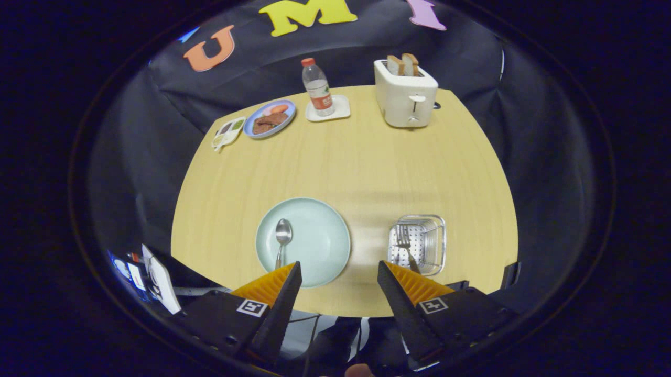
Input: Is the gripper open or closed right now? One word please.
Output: Open
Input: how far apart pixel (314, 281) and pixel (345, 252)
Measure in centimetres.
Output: 9.1 cm
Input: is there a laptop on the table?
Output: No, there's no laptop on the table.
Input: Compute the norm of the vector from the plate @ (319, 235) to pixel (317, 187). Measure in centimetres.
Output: 12.2 cm
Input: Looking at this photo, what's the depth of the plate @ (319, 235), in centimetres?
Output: 31.8 cm
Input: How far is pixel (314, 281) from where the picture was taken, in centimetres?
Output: 27.4 cm
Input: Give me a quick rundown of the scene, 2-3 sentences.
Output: A light wood table is set with a pale green plate holding a spoon, and a small metal basket with a fork in it. Toward the back are a white toaster with bread in it, a bottle with a red cap, and a plate of food beside a small sectioned dish. Dark fabric surrounds the table, with colorful letters at the top, and two gripper fingers show at the bottom.
